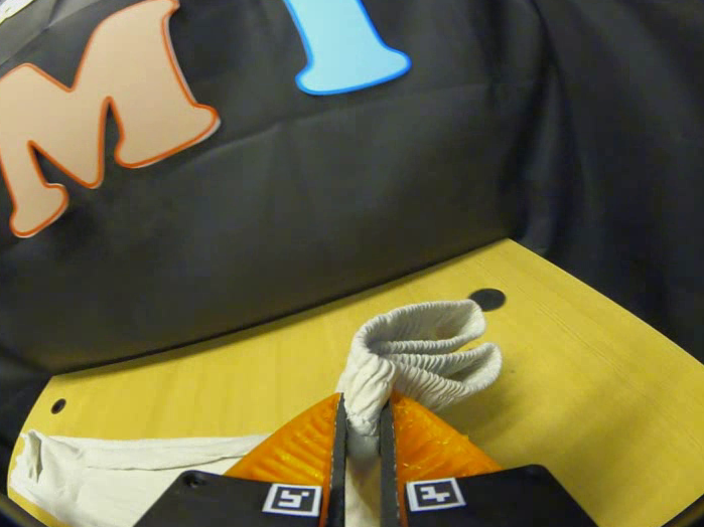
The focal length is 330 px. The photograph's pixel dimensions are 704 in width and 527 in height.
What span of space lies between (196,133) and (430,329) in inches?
14.40

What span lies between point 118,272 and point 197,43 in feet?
1.279

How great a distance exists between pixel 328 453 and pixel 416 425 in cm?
3.5

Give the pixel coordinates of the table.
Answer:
(617, 412)

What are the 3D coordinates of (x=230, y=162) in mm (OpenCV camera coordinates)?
(-155, -145, 369)

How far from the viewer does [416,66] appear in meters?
0.366

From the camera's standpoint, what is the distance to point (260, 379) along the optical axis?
408 millimetres

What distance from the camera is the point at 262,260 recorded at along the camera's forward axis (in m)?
0.453

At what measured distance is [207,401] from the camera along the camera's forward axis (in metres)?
0.378

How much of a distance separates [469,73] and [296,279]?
45.6 cm

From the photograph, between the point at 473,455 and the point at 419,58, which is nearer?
the point at 473,455

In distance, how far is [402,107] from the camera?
39.2 centimetres

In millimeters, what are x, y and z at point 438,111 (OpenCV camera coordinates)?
(125, -252, 409)

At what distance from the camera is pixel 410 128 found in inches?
16.18

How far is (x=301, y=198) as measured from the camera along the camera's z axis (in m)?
0.421

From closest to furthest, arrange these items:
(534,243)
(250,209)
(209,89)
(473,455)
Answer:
(473,455)
(209,89)
(250,209)
(534,243)

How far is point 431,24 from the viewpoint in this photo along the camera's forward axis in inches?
13.28

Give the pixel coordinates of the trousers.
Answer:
[115, 484]
